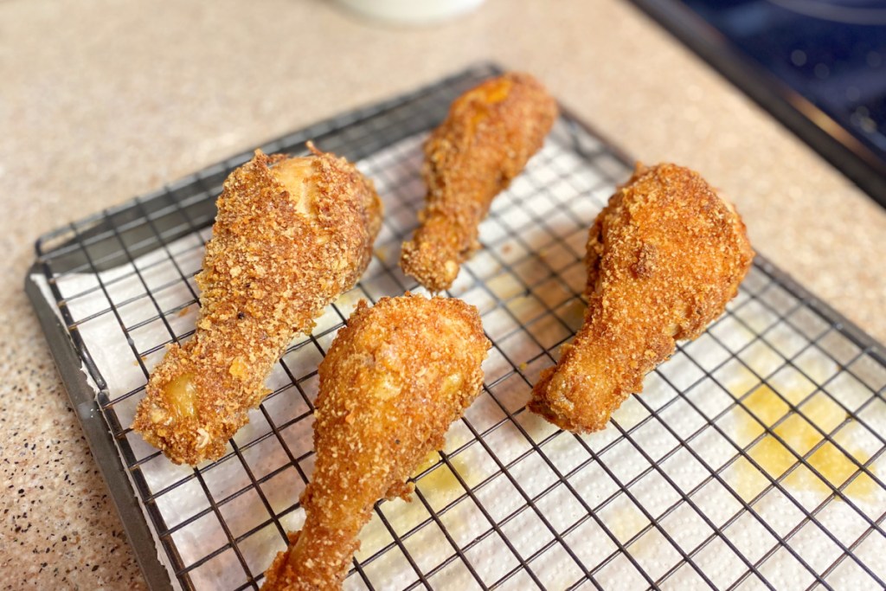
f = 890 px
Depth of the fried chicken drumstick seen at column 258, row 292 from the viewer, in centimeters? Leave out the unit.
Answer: 29.6
